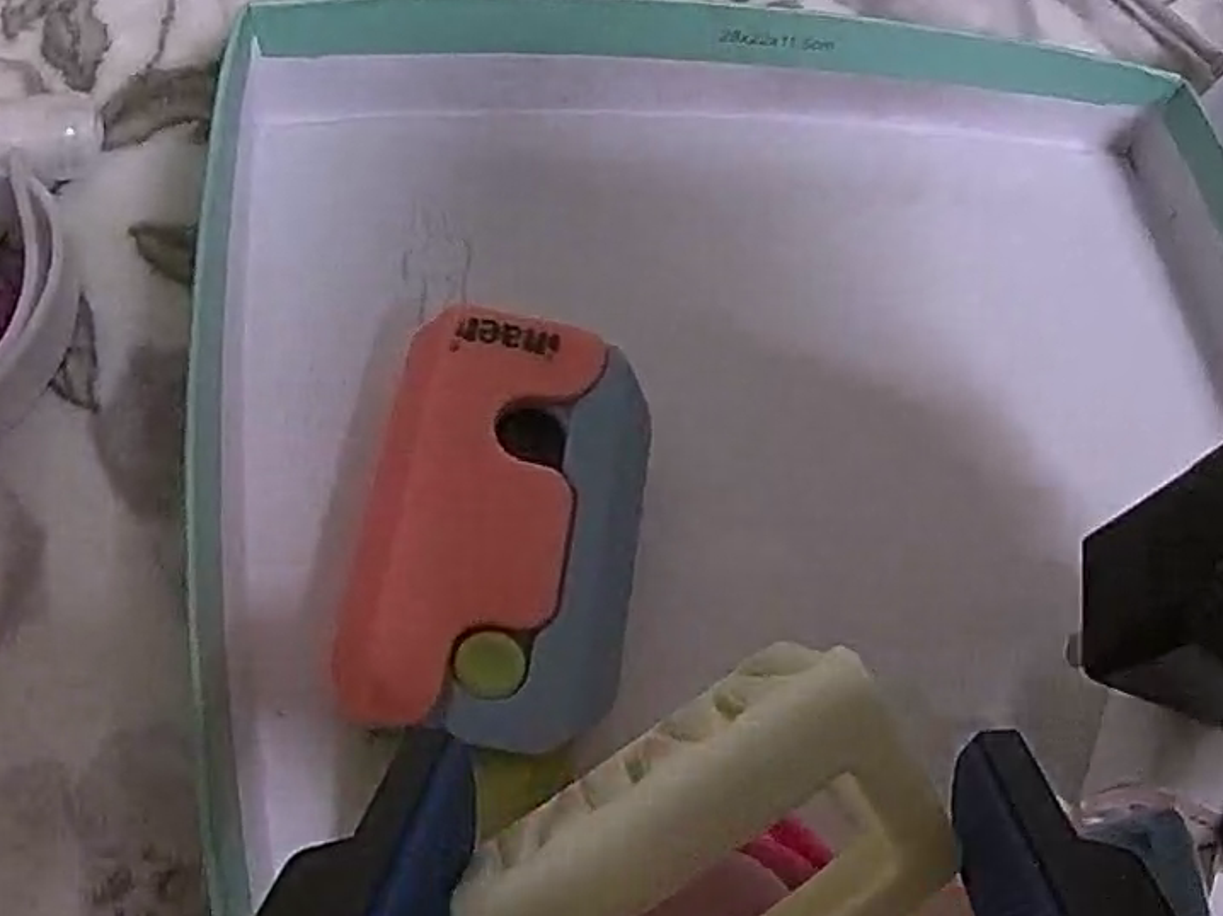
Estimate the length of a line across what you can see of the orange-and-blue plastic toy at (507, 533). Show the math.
Real size ≈ 4.2 cm
Edge pixels: (363, 506), (636, 558)
Size in the image = √((636 − 363)² + (558 − 506)²) = 278 px
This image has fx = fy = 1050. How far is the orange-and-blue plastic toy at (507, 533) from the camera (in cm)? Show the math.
Distance from the camera = focal length × real size ÷ size in the image = 1050 × 4.2 ÷ 278 = 15.9 cm
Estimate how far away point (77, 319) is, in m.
0.168
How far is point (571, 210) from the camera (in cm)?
20.2
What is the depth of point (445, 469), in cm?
15.3
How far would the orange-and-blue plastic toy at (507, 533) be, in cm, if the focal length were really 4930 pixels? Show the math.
Distance from the camera = focal length × real size ÷ size in the image = 4930 × 4.2 ÷ 278 = 74.5 cm
